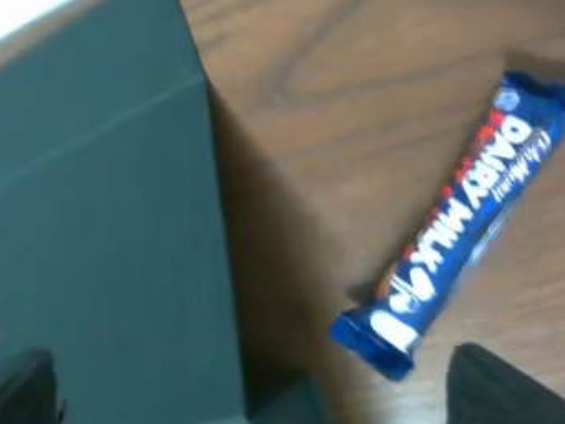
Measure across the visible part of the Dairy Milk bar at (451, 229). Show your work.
Real size ≈ 14.5 cm
Endpoints: (361, 358), (555, 82)
Apparent size = √((555 - 361)² + (358 - 82)²) = 337 px
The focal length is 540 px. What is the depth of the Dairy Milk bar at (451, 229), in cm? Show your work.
Depth = focal length × real size / apparent size = 540 × 14.5 / 337 = 23.2 cm
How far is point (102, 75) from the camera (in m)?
0.33
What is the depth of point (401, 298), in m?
0.23
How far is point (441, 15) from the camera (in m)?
0.26
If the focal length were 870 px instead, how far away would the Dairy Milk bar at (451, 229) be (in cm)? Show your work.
Depth = focal length × real size / apparent size = 870 × 14.5 / 337 = 37.4 cm
